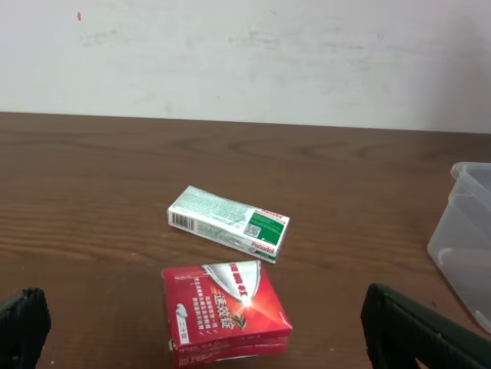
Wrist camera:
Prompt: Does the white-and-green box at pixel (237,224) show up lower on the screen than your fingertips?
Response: no

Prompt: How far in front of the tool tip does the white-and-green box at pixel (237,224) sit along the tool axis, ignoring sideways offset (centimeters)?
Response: 20.9 cm

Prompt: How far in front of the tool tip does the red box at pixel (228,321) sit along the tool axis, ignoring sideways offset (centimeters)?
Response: 9.6 cm

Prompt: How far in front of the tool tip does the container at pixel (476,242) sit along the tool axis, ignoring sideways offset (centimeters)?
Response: 16.1 cm

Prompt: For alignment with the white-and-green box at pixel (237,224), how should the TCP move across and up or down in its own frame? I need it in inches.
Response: right by 1.6 in, down by 4.3 in

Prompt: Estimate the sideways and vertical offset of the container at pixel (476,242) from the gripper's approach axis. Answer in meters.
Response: right by 0.239 m, down by 0.096 m

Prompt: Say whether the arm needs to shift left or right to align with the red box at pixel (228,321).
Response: right

